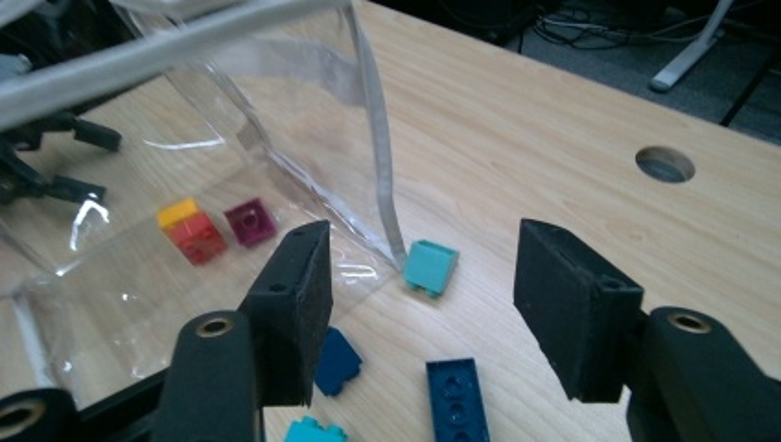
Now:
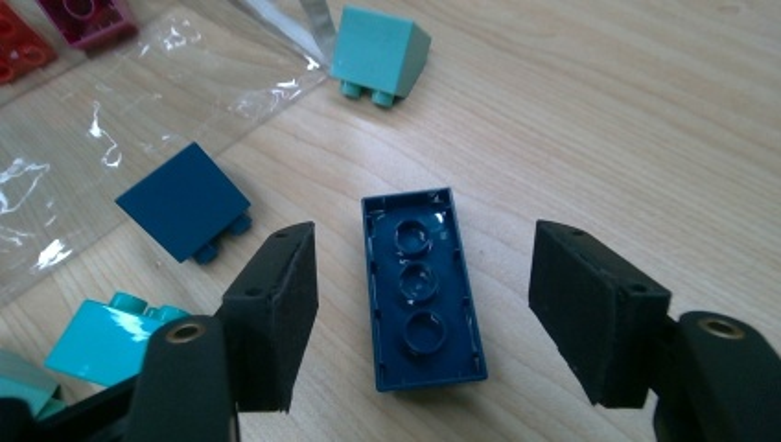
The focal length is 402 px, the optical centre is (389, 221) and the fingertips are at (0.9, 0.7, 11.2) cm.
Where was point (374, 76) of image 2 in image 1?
[429, 281]
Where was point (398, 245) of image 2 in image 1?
[446, 390]
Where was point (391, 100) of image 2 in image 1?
[437, 294]
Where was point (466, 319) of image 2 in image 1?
[484, 437]
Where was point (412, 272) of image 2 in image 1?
[454, 407]
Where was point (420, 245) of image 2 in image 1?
[458, 391]
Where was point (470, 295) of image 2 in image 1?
[486, 422]
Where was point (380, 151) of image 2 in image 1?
[431, 325]
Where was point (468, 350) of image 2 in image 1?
out of view
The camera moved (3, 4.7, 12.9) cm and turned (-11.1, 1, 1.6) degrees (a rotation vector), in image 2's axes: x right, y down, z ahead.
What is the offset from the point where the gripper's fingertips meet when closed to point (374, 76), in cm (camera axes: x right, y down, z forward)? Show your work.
Match in image 1: (429, 281)
Lens distortion: small
With the camera's turn undone = (429, 281) rotated by (11.1, -1, -1.6) degrees = (422, 202)
Disparity in y = 202 - 76 = 126 px
Pixels from centre = 202 - 221 = -19 px
Depth = (focal length * move down - pixels from centre * move ahead) / disparity = (402 * 4.7 - (-19) * 12.9) / 126 = (1889.4 - (-245.1)) / 126 = 2134.5 / 126 = 16.9 cm
Right of the camera = (x - centre x) * depth / focal length = (374 - 389) * 16.9 / 402 = -0.6 cm
Down from the camera = (y - centre y) * depth / focal length = (76 - 221) * 16.9 / 402 = -6.1 cm
From the fingertips = (right, down, depth) - fingertips = (-0.6, -6.1, 16.9) - (0.9, 0.7, 11.2) = (-1.5, -6.8, 5.7) cm
Between the fingers? no
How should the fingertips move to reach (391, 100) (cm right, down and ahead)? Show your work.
Match in image 1: (437, 294)
Lens distortion: small
With the camera's turn undone = (437, 294) rotated by (11.1, -1, -1.6) degrees = (430, 214)
Disparity in y = 214 - 100 = 114 px
Pixels from centre = 214 - 221 = -7 px
Depth = (focal length * move down - pixels from centre * move ahead) / disparity = (402 * 4.7 - (-7) * 12.9) / 114 = (1889.4 - (-90.3)) / 114 = 1979.7 / 114 = 17.4 cm
Right of the camera = (x - centre x) * depth / focal length = (391 - 389) * 17.4 / 402 = 0.1 cm
Down from the camera = (y - centre y) * depth / focal length = (100 - 221) * 17.4 / 402 = -5.2 cm
From the fingertips = (right, down, depth) - fingertips = (0.1, -5.2, 17.4) - (0.9, 0.7, 11.2) = (-0.8, -5.9, 6.2) cm
Between the fingers? no
